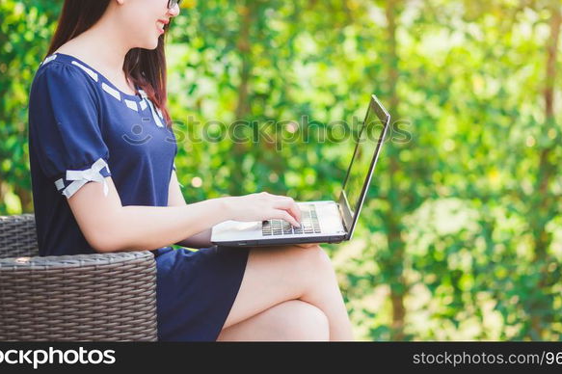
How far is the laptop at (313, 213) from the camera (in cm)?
289.0
